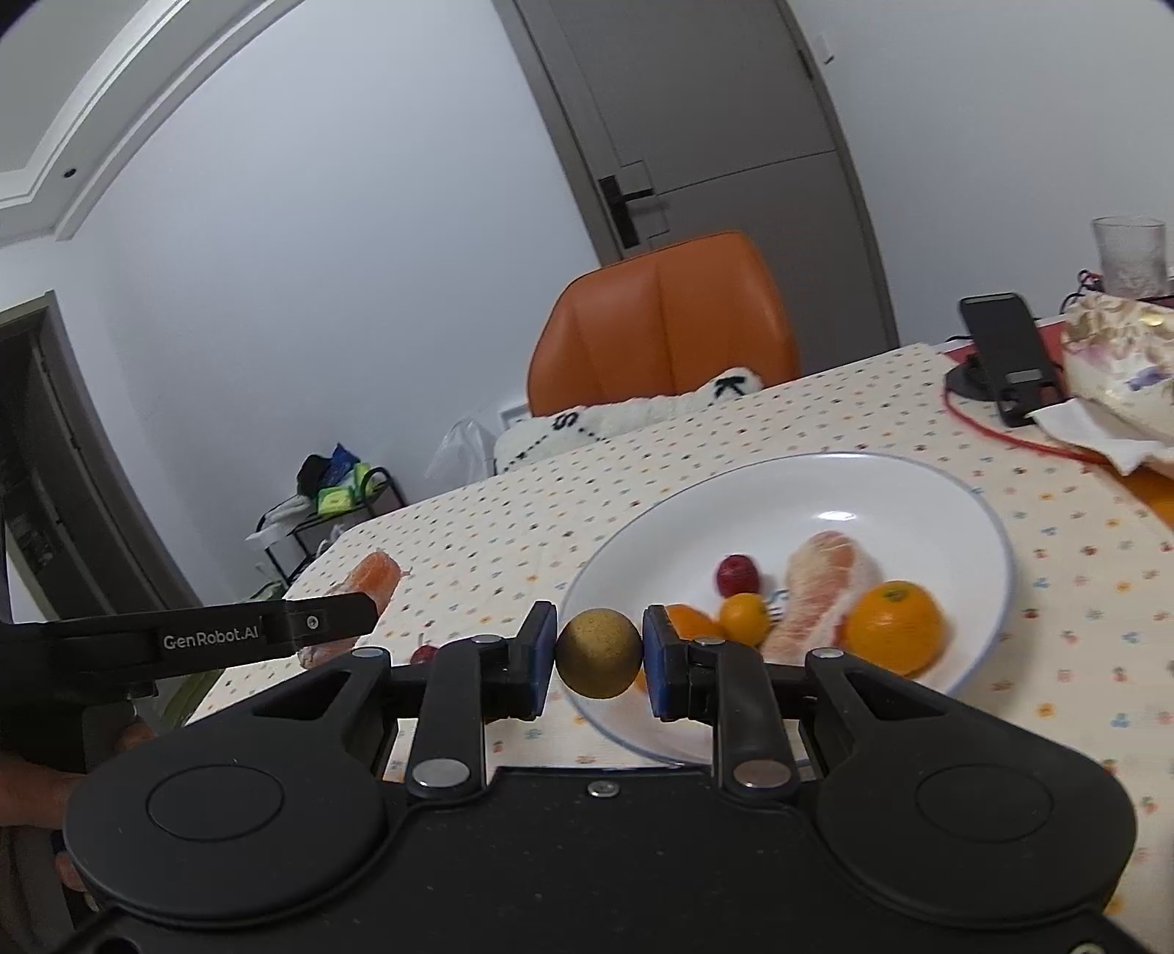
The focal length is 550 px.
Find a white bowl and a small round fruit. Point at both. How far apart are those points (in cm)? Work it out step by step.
White bowl: pixel (919, 521), depth ≈ 23.8 cm
Small round fruit: pixel (596, 650), depth ≈ 12.3 cm
Offset in the image plane ≈ 15.8 cm
Depth offset = 23.8 − 12.3 = 11.5 cm
Total distance = √(offset in the image plane² + depth offset²) = √(15.8² + 11.5²) = 19.5 cm
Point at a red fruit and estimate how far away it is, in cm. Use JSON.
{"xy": [735, 574], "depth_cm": 26.1}
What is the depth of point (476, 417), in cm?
187.4
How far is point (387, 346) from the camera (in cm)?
178.3
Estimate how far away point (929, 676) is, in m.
0.169
